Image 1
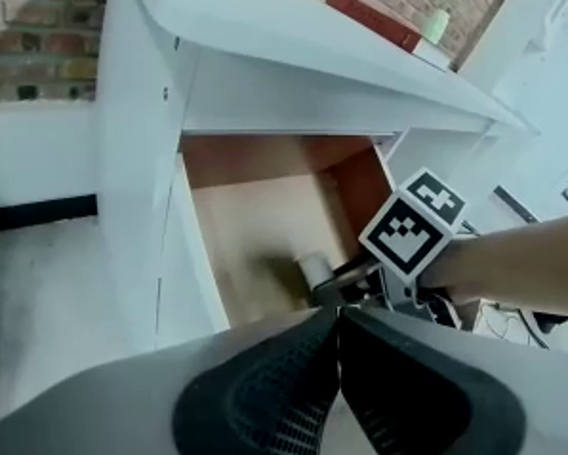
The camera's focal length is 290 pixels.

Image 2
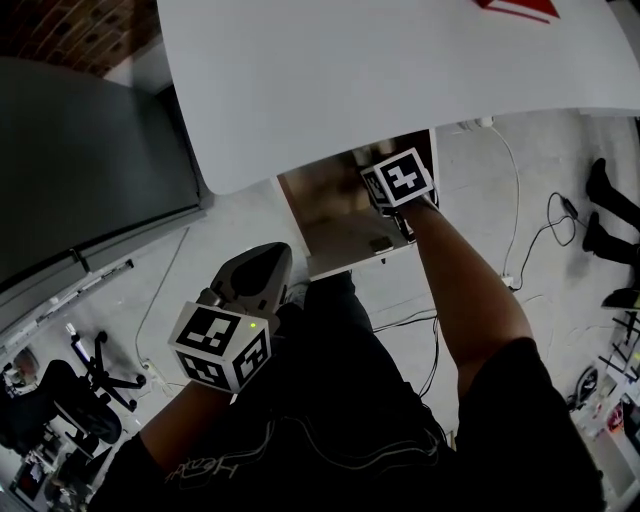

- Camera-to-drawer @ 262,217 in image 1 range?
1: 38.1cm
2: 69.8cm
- 1
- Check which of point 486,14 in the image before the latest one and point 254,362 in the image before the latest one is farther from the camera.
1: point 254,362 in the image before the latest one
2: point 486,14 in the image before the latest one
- 2
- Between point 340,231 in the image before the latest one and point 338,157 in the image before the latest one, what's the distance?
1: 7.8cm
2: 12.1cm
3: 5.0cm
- 2
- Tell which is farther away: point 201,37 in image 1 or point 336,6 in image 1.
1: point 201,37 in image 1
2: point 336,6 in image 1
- 2
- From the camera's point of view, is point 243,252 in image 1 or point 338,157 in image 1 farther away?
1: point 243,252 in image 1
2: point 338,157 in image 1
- 2
